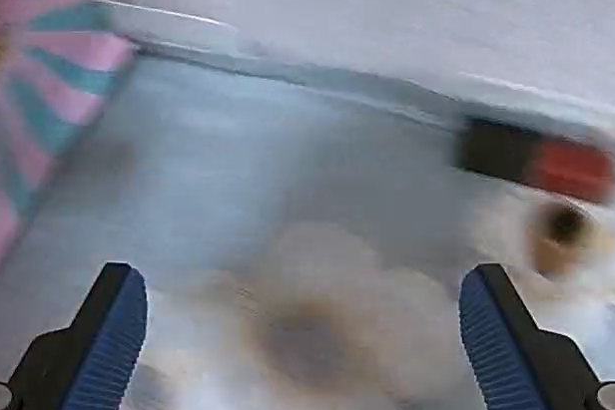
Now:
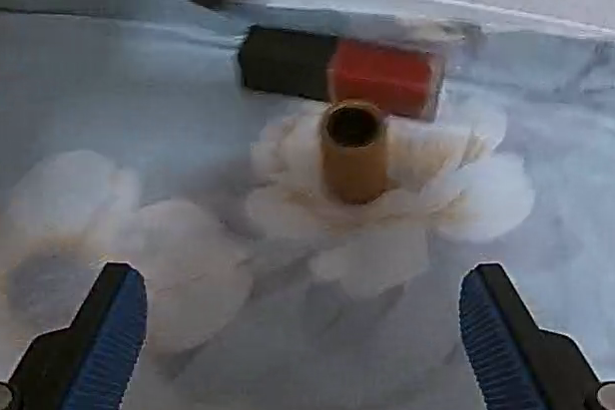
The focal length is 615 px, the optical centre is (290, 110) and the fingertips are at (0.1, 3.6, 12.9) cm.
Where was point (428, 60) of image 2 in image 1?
[609, 157]
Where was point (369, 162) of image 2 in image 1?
[565, 243]
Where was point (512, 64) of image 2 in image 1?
out of view
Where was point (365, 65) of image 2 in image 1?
[561, 158]
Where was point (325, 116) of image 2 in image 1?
[532, 201]
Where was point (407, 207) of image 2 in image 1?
[591, 283]
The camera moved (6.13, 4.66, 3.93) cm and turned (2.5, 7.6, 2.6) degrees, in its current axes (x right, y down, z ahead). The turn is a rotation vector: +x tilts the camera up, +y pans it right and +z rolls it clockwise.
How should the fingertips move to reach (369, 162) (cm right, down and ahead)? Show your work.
Same point in image 1: (565, 243)
Lens distortion: too large to triangulate
Depth ≈ 20.0 cm
Right of the camera = (x − centre x) × depth / focal length = (369 − 290) × 20.0 / 615 = 2.6 cm
Down from the camera = (y − centre y) × depth / focal length = (162 − 110) × 20.0 / 615 = 1.7 cm
From the fingertips = (right, down, depth) − fingertips = (2.6, 1.7, 20.0) − (0.1, 3.6, 12.9) = (2.5, -1.9, 7.1) cm
Between the fingers? no
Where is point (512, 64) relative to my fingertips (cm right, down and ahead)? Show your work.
Same point in image 1: out of view, so can't triangulate
Depth ≈ 22.7 cm
Right of the camera ≈ 8.6 cm
Down from the camera ≈ -1.8 cm
From the fingertips = (right, down, depth) − fingertips = (8.6, -1.8, 22.7) − (0.1, 3.6, 12.9) = (8.5, -5.4, 9.8) cm
Between the fingers? no
